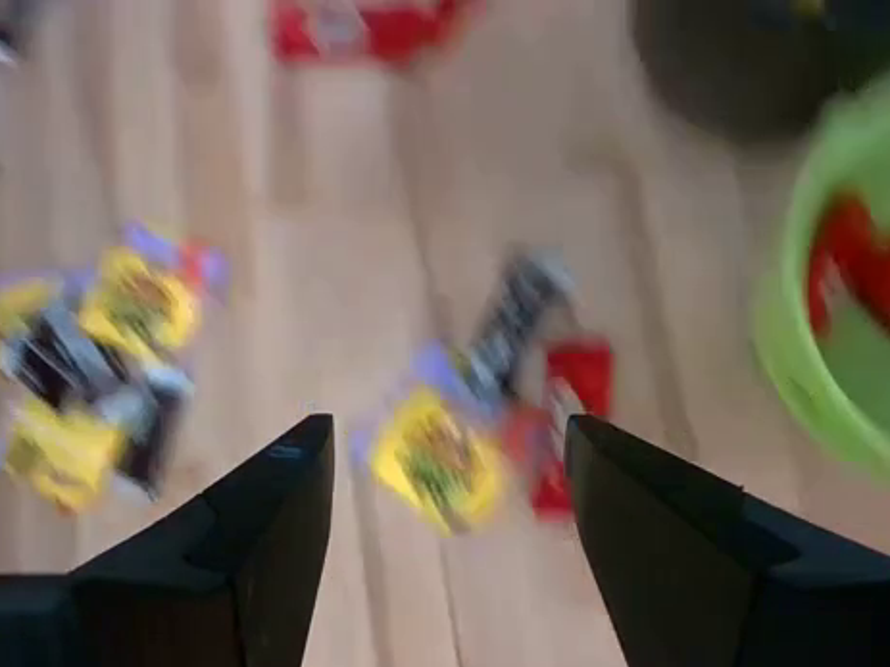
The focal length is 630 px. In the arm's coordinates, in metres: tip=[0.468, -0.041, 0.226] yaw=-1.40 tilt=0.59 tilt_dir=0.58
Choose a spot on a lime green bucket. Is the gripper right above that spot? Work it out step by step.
Lime green bucket: at (848, 408)
Spot straight below the gripper: (539, 453)
Error right in the image ≈ 0.101 m
Error up in the image ≈ 0.013 m
Image right, in the arm's axes = (cos(yaw), sin(yaw)) = (cos(-1.40), sin(-1.40)) = (0.170, -0.985)
Image up, in the arm's axes = (-sin(yaw), cos(yaw)) = (0.985, 0.170)
Move = error right × image right + error up × image up = 0.101 × (0.170, -0.985) + 0.013 × (0.985, 0.170) = (0.030, -0.097) m
Goal = tip + move = (0.468, -0.041) + (0.030, -0.097) = (0.498, -0.138) m
Distance to move = √(0.030² + (-0.097)²) = 0.102 m
Lined up (within 0.02 m)? 0.102 ≥ 0.02, so no
